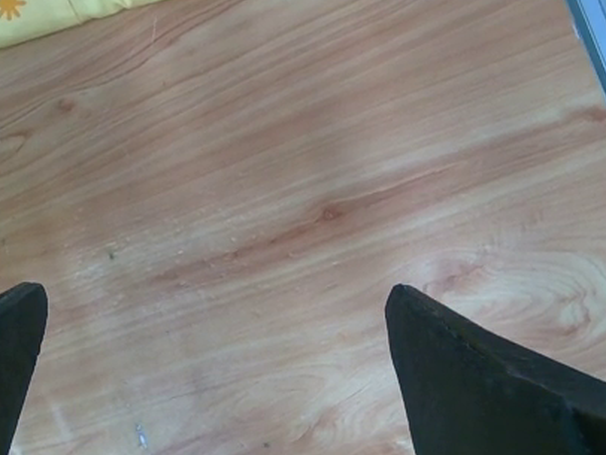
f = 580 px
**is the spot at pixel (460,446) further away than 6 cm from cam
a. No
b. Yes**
b.

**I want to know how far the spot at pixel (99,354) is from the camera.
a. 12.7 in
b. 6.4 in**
a.

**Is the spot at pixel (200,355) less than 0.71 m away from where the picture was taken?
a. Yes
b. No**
a.

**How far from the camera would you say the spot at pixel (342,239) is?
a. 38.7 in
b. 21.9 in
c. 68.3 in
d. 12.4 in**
d.

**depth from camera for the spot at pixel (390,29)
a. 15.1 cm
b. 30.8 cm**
b.

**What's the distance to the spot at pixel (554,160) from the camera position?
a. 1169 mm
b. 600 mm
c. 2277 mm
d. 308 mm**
d.

